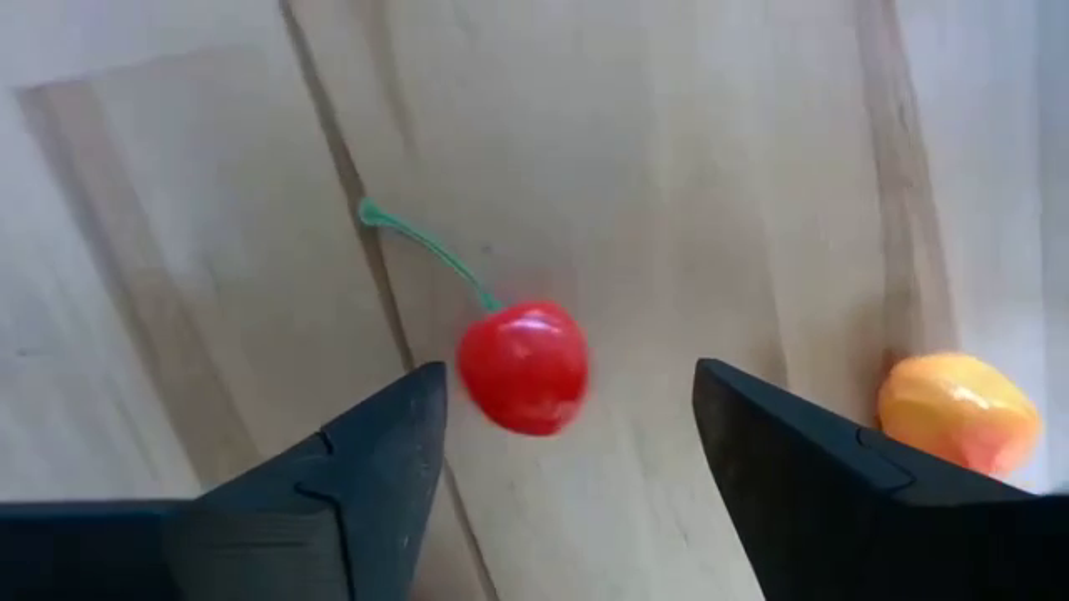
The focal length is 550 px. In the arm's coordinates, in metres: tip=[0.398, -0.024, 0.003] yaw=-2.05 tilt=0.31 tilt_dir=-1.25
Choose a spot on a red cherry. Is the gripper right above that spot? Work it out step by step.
Red cherry: pixel (521, 368)
Going straight down, the gripper lands at: (583, 390)
Offset right in the image ≈ -0.014 m
Offset up in the image ≈ 0.006 m
Image right, in the arm's axes = (cos(yaw), sin(yaw)) = (cos(-2.05), sin(-2.05)) = (-0.461, -0.887)
Image up, in the arm's axes = (-sin(yaw), cos(yaw)) = (0.887, -0.461)
Move = offset right · image right + offset up · image up = -0.014 · (-0.461, -0.887) + 0.006 · (0.887, -0.461) = (0.012, 0.010) m
Target = tip + move = (0.398, -0.024) + (0.012, 0.010) = (0.410, -0.014) m
Distance to move = √(0.012² + 0.010²) = 0.016 m
Lined up (within 0.02 m)? 0.016 < 0.02, so yes
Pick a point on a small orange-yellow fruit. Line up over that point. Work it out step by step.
Small orange-yellow fruit: pixel (957, 409)
Going straight down, the gripper lands at: (583, 390)
Offset right in the image ≈ 0.090 m
Offset up in the image ≈ -0.010 m
Image right, in the arm's axes = (cos(yaw), sin(yaw)) = (cos(-2.05), sin(-2.05)) = (-0.461, -0.887)
Image up, in the arm's axes = (-sin(yaw), cos(yaw)) = (0.887, -0.461)
Move = offset right · image right + offset up · image up = 0.090 · (-0.461, -0.887) + (-0.010) · (0.887, -0.461) = (-0.050, -0.075) m
Target = tip + move = (0.398, -0.024) + (-0.050, -0.075) = (0.348, -0.099) m
Distance to move = √((-0.050)² + (-0.075)²) = 0.090 m
Lined up already (within 0.02 m)? 0.090 ≥ 0.02, so no
